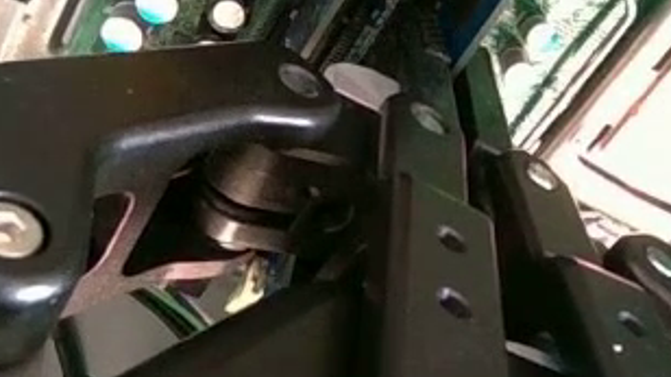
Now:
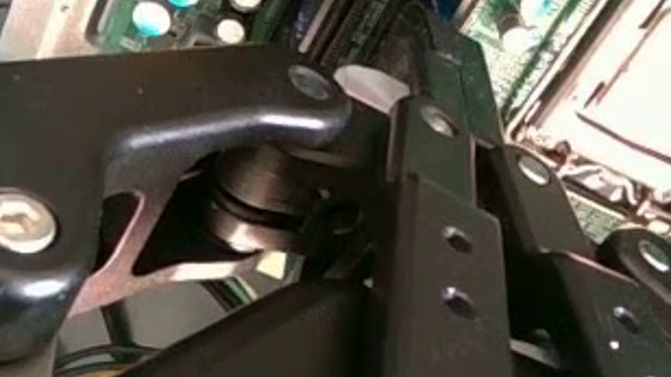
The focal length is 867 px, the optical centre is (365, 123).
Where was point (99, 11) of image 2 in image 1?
[64, 23]
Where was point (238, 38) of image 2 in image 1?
hidden
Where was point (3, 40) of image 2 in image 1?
out of view
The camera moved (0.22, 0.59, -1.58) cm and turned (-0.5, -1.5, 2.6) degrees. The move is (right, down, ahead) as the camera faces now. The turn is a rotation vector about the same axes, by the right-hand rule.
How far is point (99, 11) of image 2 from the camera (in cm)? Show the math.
Match in image 1: (64, 23)
Lens distortion: small
With the camera's turn undone = (64, 23) rotated by (0.5, 1.5, -2.6) degrees = (85, 29)
Parallax in y = 29 − 11 = 18 px
Pixels from centre = 29 − 123 = -94 px
Depth = (focal length × move down − pixels from centre × move ahead) / parallax = (867 × 0.59 − (-94) × (-1.58)) / 18 = (511.53 − 148.52) / 18 = 363.01 / 18 = 20.2 cm
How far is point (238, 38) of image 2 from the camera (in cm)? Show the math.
Match in image 1: hidden, so can't triangulate
Depth ≈ 17.9 cm
